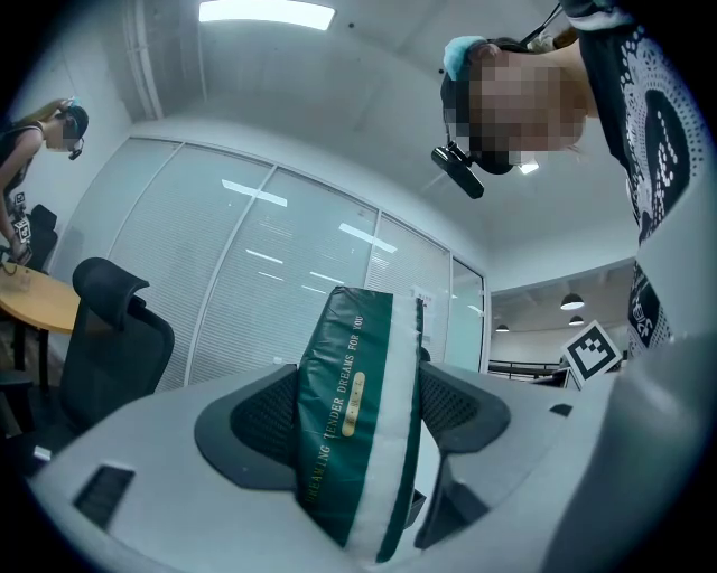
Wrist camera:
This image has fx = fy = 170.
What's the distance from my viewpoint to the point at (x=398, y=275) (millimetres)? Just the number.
1565

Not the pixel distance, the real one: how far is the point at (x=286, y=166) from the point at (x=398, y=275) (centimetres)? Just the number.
148.4

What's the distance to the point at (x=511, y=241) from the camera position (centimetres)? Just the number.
213.0

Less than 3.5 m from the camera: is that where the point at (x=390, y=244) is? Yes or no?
yes

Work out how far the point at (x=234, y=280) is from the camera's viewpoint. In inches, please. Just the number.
39.8

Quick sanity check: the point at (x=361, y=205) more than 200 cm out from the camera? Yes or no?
no

